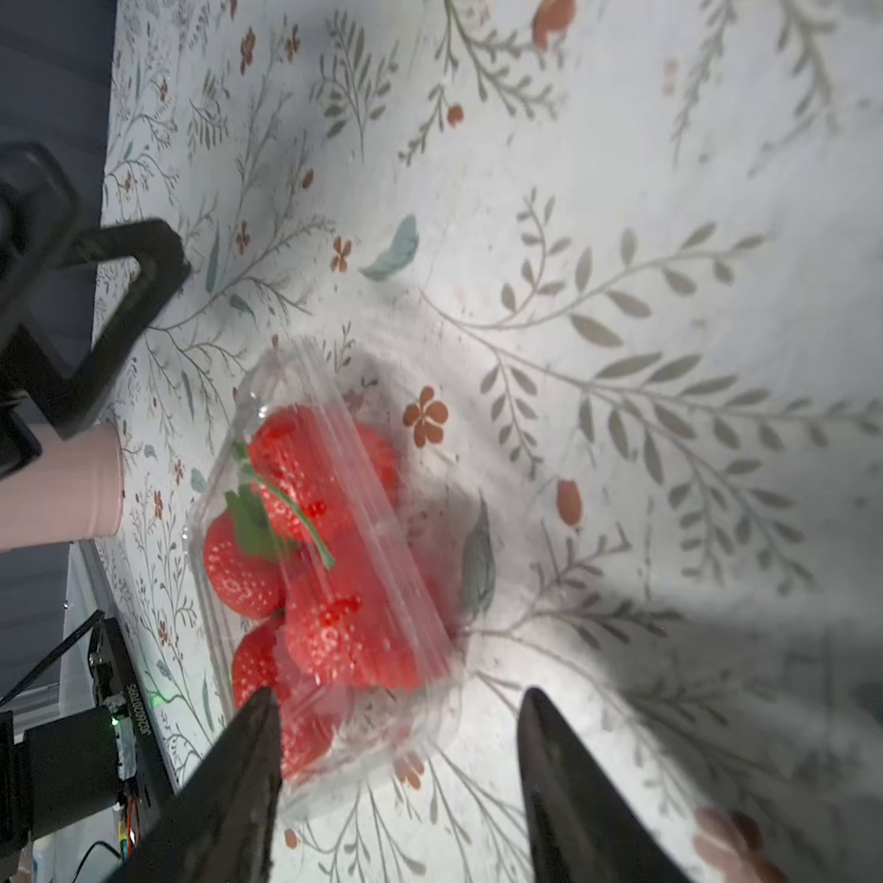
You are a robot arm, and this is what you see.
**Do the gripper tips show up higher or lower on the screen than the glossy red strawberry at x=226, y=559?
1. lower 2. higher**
1

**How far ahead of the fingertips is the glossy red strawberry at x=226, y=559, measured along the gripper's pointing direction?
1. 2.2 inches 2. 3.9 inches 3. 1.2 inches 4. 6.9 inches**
1

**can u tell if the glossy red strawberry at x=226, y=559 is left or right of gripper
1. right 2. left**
2

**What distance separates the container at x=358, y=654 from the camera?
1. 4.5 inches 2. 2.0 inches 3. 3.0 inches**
1

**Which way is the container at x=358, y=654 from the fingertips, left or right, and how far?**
left by 0.4 inches

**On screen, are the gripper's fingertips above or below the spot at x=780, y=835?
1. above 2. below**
1

